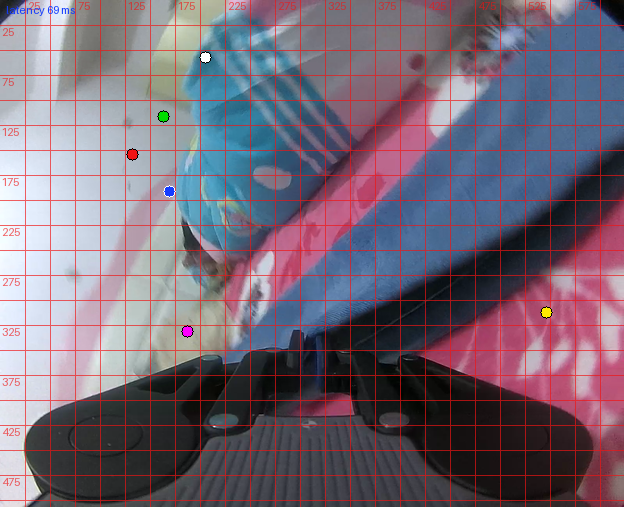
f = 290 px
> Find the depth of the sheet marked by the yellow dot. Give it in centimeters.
9.3
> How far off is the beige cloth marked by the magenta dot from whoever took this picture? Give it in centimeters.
70.9
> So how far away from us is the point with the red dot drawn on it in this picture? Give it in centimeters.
145.8
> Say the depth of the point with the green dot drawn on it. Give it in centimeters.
173.1
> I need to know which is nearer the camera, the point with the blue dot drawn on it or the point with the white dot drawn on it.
point with the white dot drawn on it
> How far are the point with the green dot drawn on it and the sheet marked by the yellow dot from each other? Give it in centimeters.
232.1
